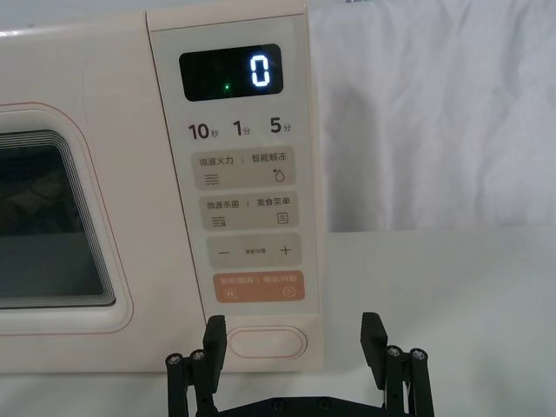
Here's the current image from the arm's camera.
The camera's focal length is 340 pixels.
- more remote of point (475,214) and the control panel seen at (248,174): point (475,214)
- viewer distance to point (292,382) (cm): 25.8
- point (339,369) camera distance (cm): 26.6
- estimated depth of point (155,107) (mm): 185
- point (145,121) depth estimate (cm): 18.9
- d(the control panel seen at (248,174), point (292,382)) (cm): 16.6
